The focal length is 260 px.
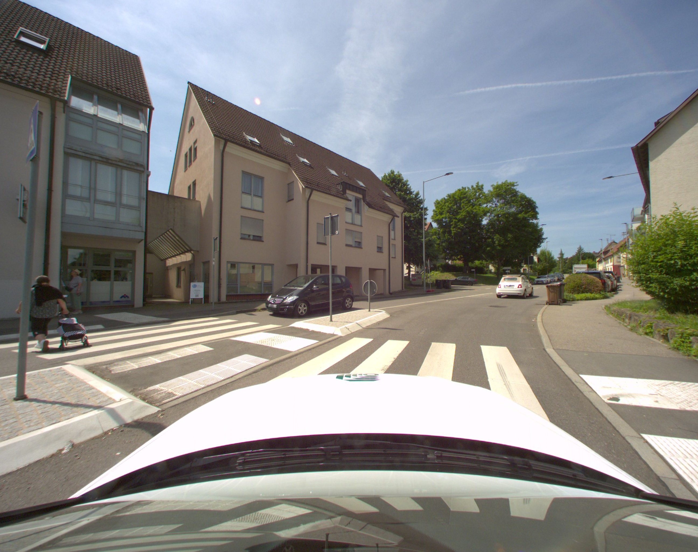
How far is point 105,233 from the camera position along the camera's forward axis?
10199mm

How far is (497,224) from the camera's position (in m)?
42.7

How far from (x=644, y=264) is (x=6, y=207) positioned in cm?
1923

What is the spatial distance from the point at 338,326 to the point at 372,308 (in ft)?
16.3

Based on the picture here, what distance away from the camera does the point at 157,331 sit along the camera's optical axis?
279 inches

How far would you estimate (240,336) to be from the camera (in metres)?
6.28

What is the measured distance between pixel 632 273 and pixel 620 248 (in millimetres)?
785

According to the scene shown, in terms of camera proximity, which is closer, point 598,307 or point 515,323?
point 515,323

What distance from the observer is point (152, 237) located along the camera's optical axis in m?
14.3

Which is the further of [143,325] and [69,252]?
[69,252]

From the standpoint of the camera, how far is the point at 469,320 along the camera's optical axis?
8510 millimetres

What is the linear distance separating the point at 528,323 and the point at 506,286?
950 cm

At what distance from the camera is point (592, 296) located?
1282cm

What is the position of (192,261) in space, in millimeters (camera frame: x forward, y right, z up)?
(16586, -10219, 789)

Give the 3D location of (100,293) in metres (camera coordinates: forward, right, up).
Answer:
(11.34, -11.01, -0.81)

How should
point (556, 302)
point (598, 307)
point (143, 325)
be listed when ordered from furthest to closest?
point (556, 302)
point (598, 307)
point (143, 325)

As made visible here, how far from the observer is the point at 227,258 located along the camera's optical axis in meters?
14.9

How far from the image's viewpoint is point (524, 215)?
4152cm

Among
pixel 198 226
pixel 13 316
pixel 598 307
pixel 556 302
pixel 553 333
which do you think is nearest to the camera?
pixel 553 333

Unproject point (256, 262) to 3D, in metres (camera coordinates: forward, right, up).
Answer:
(16.12, -6.01, 0.73)

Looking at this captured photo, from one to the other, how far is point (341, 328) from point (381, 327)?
1347 millimetres

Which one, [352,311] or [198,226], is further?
[198,226]

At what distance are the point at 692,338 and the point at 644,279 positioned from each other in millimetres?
3569
